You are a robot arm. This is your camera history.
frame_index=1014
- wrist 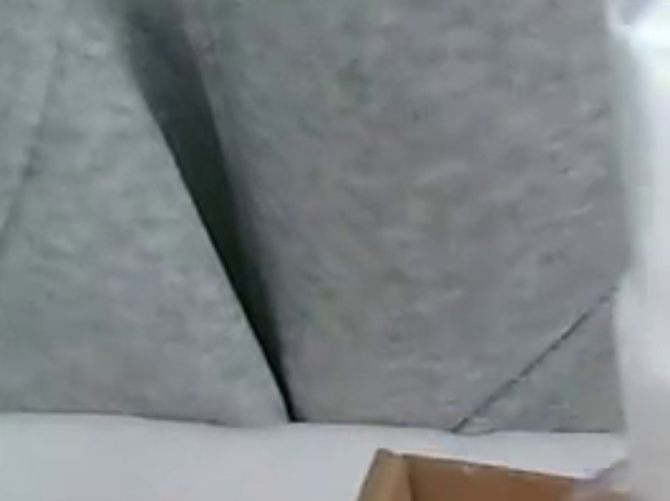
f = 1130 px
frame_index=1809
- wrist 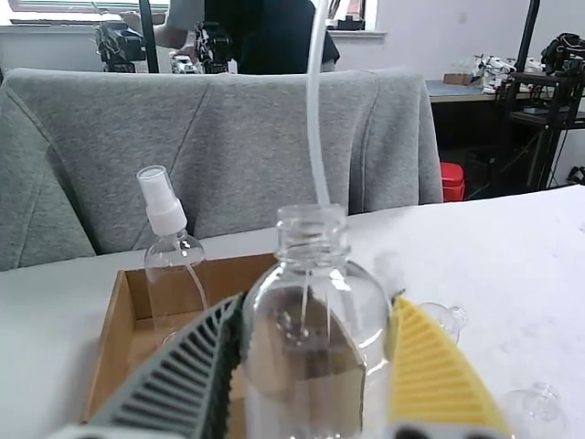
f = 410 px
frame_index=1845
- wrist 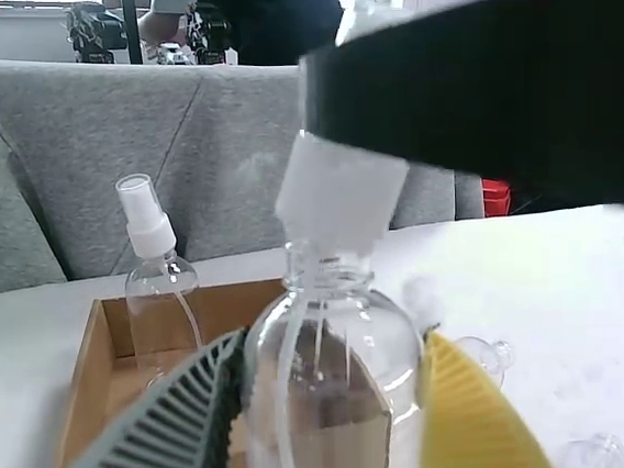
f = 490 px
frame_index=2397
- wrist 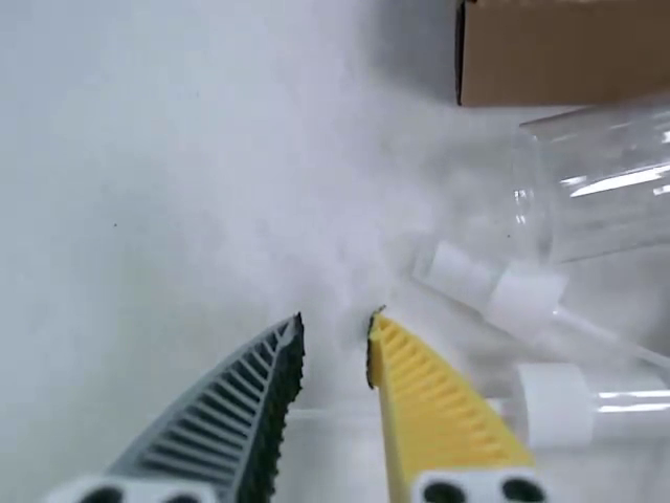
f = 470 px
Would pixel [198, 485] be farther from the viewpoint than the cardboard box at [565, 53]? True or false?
false
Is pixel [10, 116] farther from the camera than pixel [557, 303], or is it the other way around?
pixel [10, 116]
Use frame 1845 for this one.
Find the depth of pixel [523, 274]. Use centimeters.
47.1 cm
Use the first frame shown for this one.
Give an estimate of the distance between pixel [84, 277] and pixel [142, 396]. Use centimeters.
3.4 cm
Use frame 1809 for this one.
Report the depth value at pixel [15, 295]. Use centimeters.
44.1 cm
